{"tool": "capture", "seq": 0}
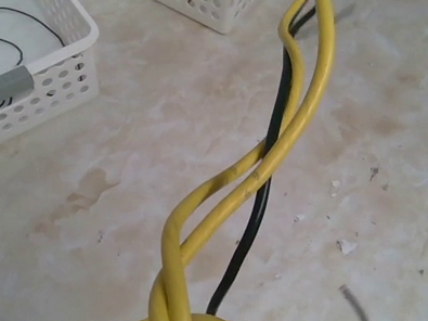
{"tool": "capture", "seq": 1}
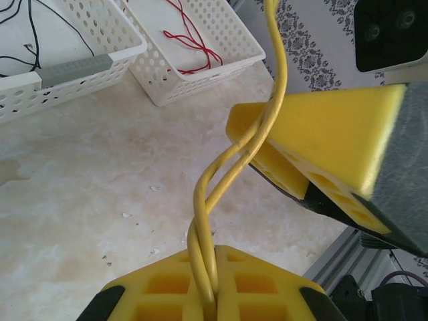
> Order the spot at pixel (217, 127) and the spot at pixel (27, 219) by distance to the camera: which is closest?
The spot at pixel (27, 219)
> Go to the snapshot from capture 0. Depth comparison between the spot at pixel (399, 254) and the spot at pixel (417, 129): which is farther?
The spot at pixel (417, 129)
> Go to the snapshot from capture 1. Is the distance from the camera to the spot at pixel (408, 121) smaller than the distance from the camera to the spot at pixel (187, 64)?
Yes
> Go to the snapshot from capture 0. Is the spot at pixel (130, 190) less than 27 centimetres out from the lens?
No
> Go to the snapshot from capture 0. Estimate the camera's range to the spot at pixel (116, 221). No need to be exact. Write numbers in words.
Thirty-four centimetres
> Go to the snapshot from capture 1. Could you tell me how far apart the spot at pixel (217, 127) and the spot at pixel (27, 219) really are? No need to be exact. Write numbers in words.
Thirty-one centimetres
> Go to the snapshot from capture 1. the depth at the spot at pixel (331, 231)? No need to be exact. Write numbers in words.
Fifty-two centimetres
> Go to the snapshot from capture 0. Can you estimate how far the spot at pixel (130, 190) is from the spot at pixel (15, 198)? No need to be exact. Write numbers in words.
Ten centimetres
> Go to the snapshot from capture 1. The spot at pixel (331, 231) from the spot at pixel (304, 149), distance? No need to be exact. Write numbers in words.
Fifty-one centimetres
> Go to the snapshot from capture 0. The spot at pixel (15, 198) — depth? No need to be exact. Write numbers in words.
Thirty-four centimetres
